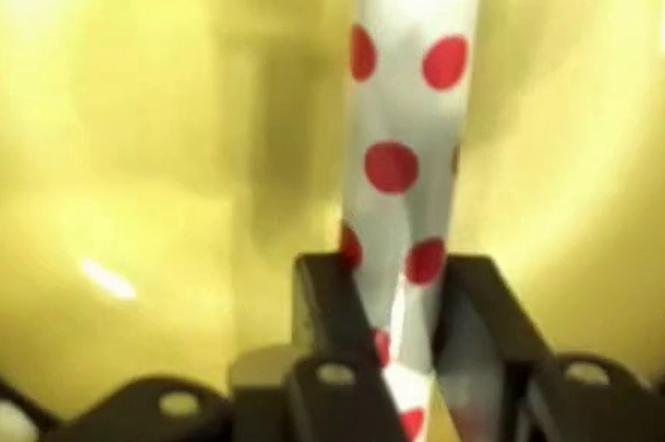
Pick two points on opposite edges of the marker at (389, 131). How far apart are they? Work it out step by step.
Real span ~ 1.6 cm
Opposite edges: (348, 127), (459, 139)
Apparent span = sqrt((459 - 348)**2 + (139 - 127)**2) = 112 px
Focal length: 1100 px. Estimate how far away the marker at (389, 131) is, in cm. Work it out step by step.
Depth = focal length * real span / apparent span = 1100 * 1.6 / 112 = 15.7 cm
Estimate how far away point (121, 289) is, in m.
0.202
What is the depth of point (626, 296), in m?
0.209
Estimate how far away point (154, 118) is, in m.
0.194
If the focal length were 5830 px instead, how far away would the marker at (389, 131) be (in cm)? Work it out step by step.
Depth = focal length * real span / apparent span = 5830 * 1.6 / 112 = 83.3 cm
